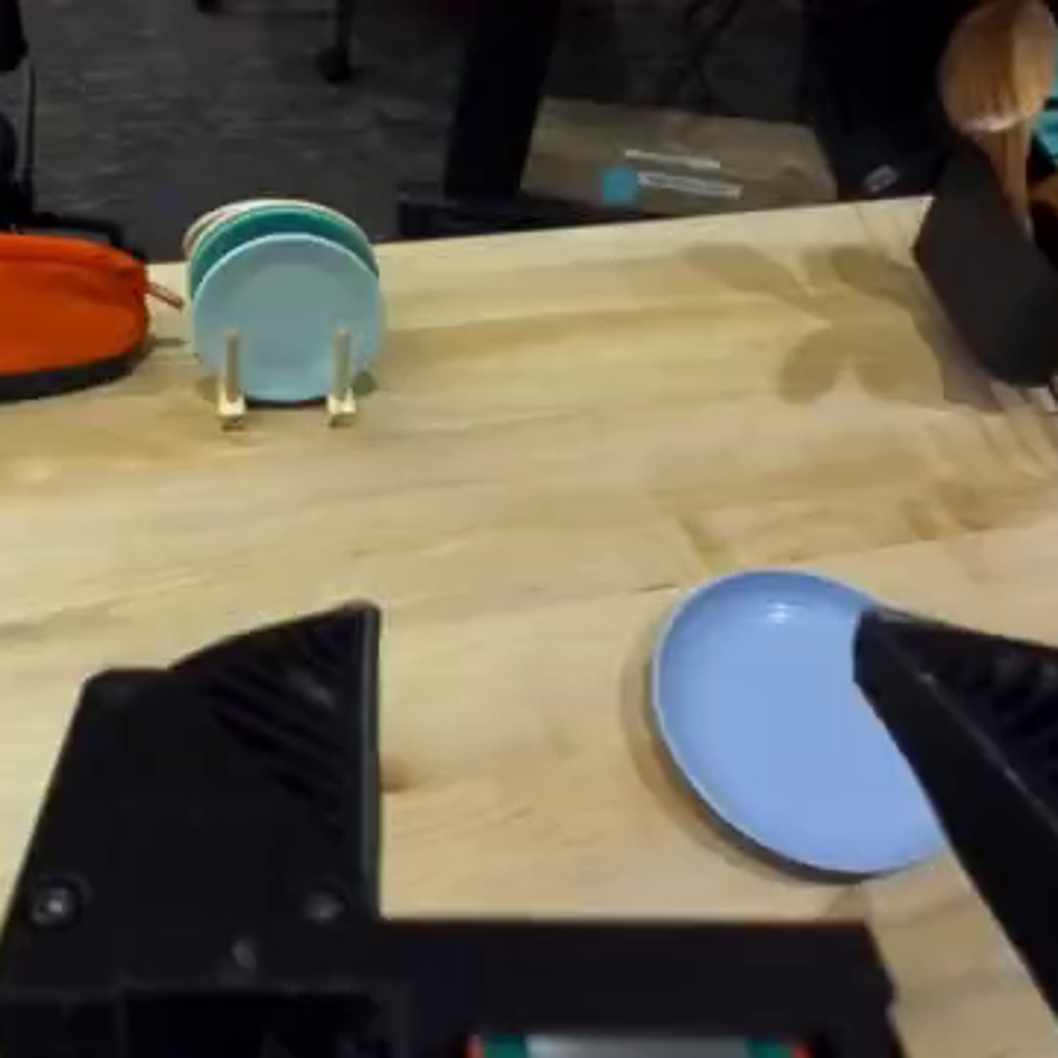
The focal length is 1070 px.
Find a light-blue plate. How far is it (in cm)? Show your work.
Pixel: (780, 745)
Edges: (737, 574), (827, 872)
Span in the image = √((827 - 737)² + (872 - 574)²) = 311 px
Actual span ≈ 16.9 cm
Distance = focal length · actual span / span in the image = 1070 · 16.9 / 311 = 58.1 cm
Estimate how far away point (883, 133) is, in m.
2.306
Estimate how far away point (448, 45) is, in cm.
249.4
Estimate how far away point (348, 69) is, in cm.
240.1
